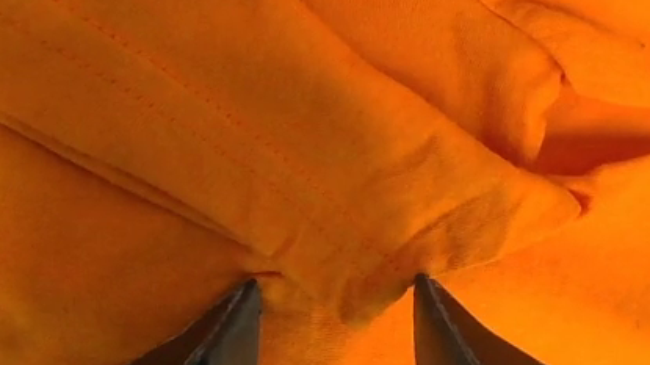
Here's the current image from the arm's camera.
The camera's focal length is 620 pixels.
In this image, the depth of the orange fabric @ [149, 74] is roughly 117 millimetres.
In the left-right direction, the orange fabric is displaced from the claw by 35 millimetres to the left.
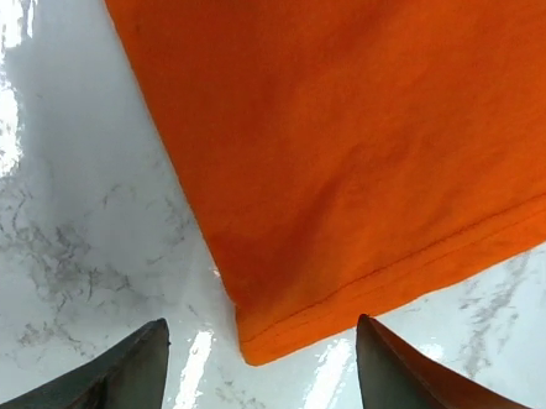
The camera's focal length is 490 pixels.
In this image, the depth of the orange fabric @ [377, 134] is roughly 138 millimetres.
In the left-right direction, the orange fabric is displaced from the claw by 34 millimetres to the right.
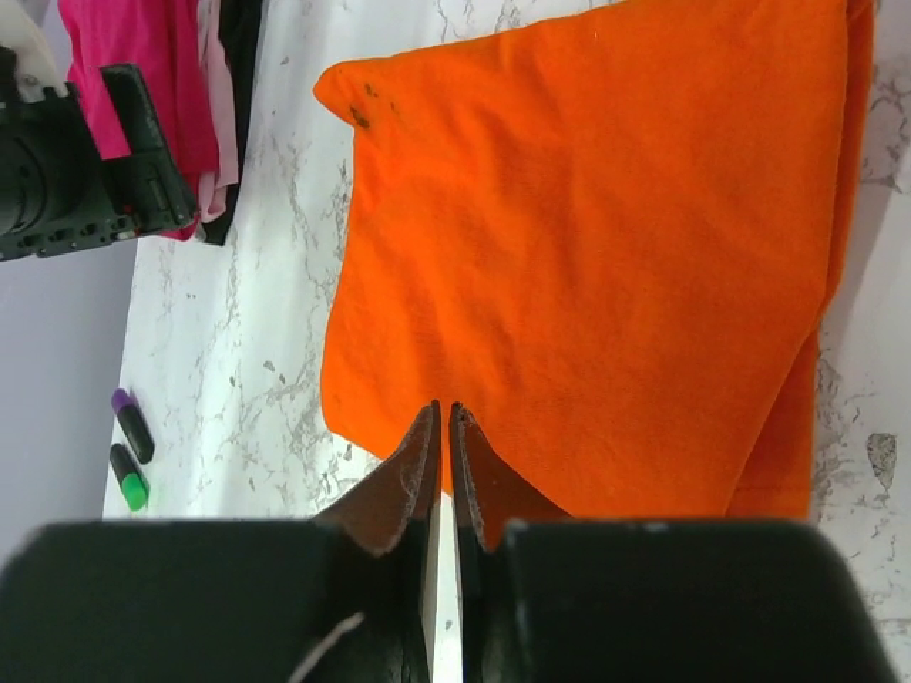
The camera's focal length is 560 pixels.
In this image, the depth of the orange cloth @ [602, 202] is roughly 198 millimetres.
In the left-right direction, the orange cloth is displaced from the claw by 56 millimetres to the right.
